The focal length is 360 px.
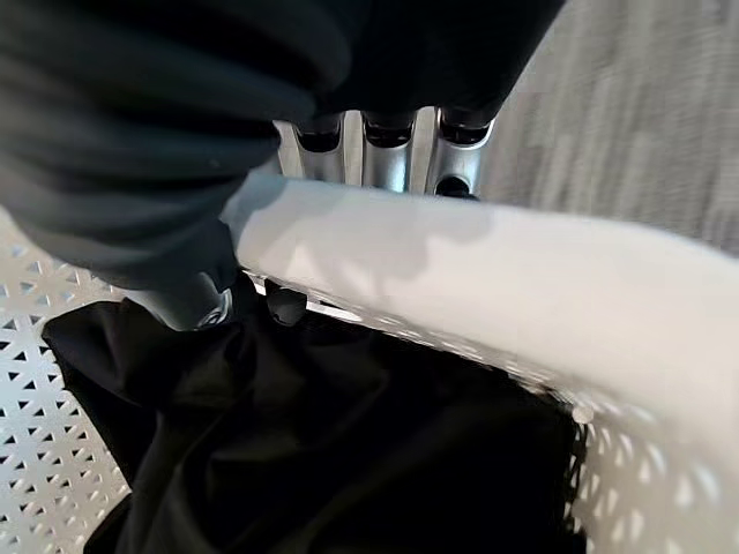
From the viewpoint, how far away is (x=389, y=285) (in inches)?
2.82

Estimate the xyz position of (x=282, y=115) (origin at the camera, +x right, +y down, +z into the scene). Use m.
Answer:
(-0.013, -0.033, 0.068)

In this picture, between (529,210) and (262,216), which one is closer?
(529,210)

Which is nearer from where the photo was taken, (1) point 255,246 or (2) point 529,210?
(2) point 529,210

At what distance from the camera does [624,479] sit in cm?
8.4

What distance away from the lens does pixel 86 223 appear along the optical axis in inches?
2.47

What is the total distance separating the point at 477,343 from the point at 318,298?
4.6 centimetres

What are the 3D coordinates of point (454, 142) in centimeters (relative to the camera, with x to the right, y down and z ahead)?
(3.2, -4.8, 11.5)

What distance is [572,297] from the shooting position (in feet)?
0.19

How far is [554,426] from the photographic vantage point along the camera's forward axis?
14.7 cm

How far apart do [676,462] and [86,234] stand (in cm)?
11.1

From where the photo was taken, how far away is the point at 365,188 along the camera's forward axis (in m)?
0.08

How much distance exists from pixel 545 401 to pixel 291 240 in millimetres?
124

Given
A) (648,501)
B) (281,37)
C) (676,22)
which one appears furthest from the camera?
(676,22)

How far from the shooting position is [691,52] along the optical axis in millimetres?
493

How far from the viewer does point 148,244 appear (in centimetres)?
6.9

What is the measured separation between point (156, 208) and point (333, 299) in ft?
0.14

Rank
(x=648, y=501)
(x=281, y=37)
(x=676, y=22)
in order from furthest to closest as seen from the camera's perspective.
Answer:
(x=676, y=22), (x=648, y=501), (x=281, y=37)

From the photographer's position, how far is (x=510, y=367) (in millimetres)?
73

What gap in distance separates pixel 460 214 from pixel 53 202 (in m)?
0.07

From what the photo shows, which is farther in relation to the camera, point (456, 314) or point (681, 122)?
point (681, 122)

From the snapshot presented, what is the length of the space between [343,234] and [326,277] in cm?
1.0

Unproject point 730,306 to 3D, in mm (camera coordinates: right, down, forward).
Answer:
(50, 2, 48)
